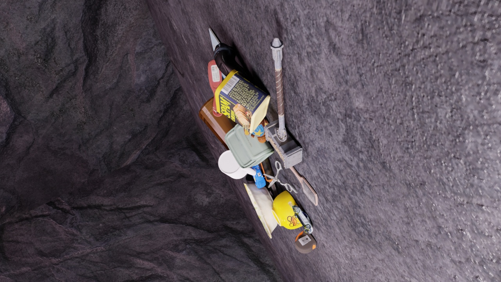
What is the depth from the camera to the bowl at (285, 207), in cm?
108.9
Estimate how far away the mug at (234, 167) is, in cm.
110.2
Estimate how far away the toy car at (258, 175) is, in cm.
112.3
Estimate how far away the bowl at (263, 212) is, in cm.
118.9
